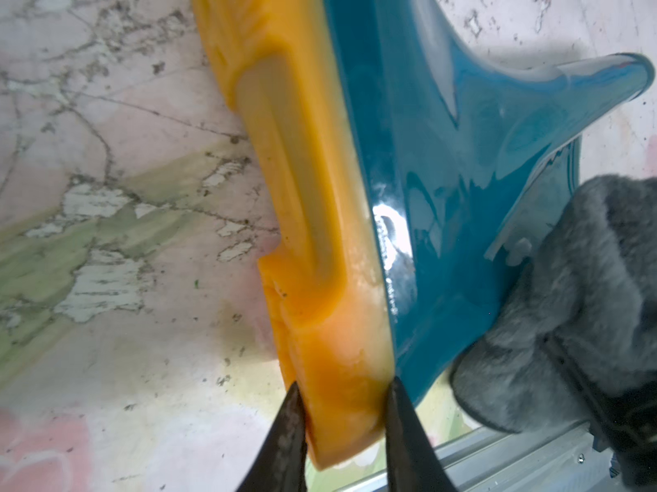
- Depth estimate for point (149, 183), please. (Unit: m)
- It's about 0.112m away.
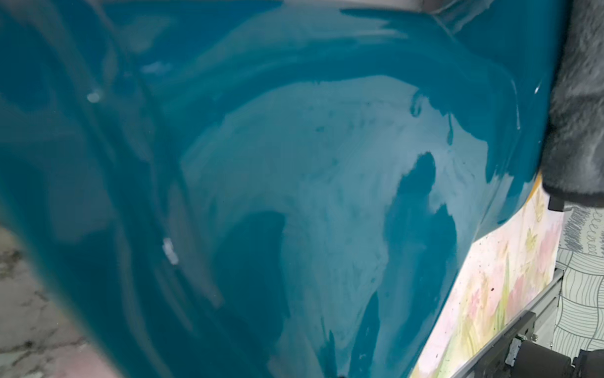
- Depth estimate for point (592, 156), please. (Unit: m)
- It's about 0.175m away.
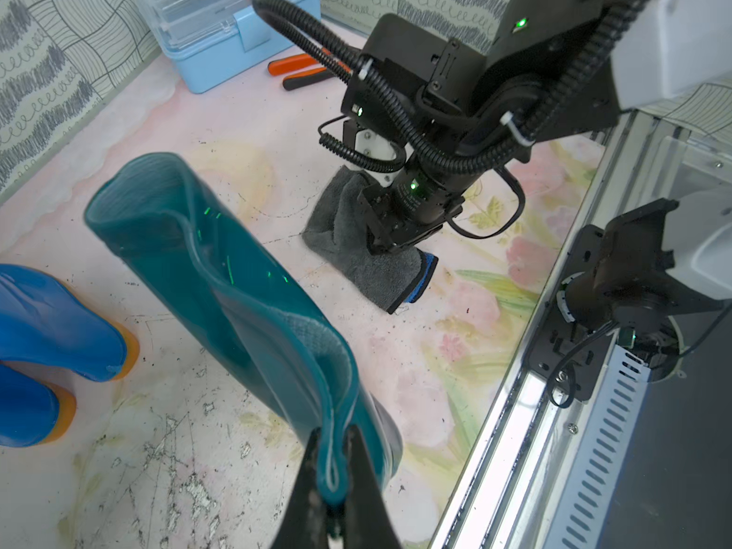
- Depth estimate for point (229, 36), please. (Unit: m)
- It's about 0.447m away.
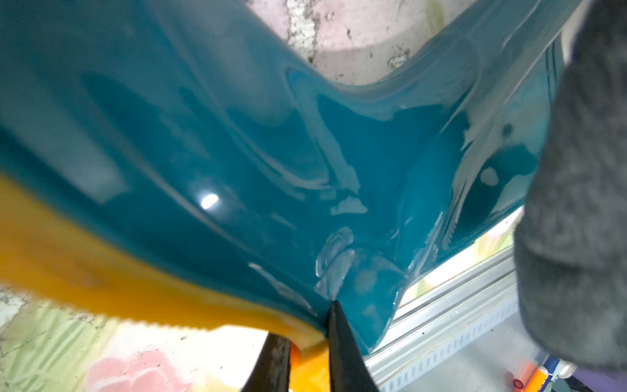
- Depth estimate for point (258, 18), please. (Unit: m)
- It's about 0.095m away.
